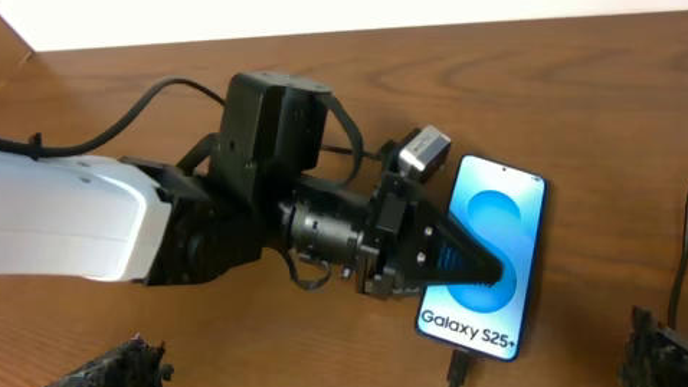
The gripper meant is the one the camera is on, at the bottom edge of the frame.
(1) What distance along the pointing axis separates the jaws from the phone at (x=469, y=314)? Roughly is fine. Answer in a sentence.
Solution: Moving straight along its axis, the tool tip reaches the level of the phone at (x=469, y=314) after 20 cm.
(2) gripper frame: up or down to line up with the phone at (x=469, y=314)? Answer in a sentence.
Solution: To aim directly at the phone at (x=469, y=314), the end effector must shift, in its own frame, down.
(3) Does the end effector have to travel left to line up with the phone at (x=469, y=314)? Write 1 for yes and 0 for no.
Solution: 0
